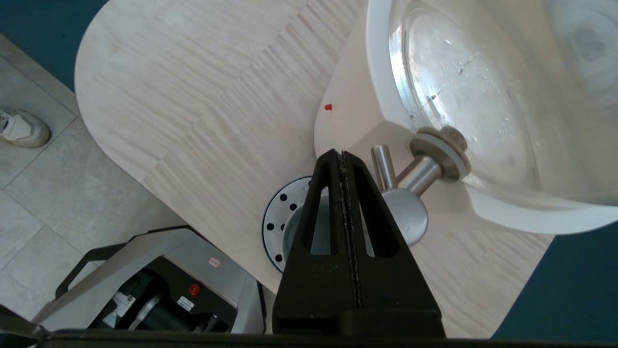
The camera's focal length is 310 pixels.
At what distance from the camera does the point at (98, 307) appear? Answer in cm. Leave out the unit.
84
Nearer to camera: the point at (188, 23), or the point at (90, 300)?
point at (188, 23)
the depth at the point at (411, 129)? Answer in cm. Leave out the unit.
16
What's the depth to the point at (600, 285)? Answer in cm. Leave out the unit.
70
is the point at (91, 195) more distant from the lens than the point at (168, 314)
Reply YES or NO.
YES
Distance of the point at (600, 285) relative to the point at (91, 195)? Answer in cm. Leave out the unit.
155
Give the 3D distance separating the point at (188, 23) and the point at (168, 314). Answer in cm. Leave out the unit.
80
